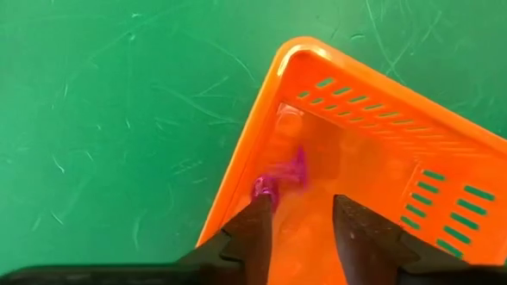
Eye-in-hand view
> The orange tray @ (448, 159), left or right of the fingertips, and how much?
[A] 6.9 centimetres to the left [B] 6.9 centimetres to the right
B
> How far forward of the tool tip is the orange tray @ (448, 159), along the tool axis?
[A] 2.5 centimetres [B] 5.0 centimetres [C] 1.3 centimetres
A
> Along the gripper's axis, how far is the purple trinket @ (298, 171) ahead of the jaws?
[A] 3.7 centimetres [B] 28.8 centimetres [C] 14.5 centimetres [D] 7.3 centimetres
A
